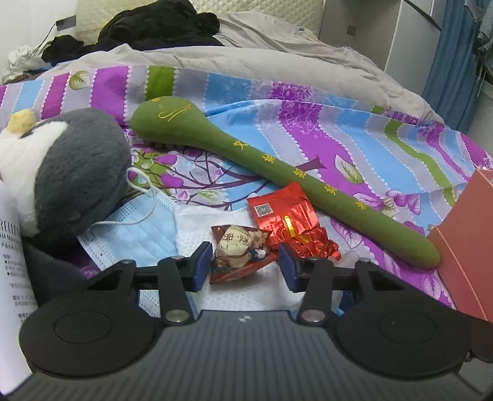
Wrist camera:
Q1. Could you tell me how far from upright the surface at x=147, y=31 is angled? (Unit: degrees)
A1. 30 degrees

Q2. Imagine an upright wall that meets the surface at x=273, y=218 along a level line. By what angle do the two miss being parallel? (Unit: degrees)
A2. 77 degrees

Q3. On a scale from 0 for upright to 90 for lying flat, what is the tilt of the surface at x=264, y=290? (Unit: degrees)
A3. 79 degrees

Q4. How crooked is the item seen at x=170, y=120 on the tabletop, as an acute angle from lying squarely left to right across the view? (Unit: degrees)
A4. 28 degrees

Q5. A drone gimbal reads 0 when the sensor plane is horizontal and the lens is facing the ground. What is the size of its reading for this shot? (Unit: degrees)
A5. 43 degrees

